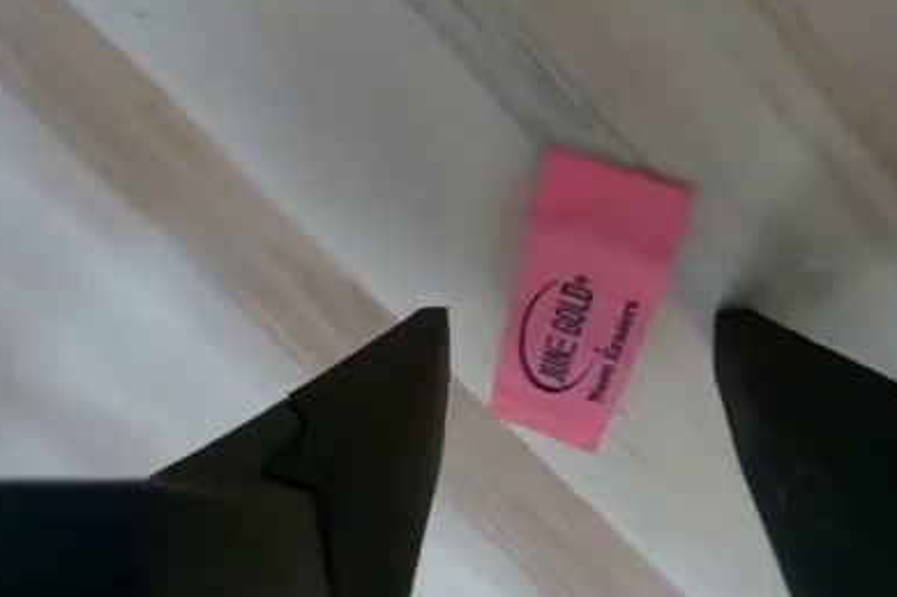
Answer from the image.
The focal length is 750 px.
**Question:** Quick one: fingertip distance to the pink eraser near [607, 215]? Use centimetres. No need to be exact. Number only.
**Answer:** 2

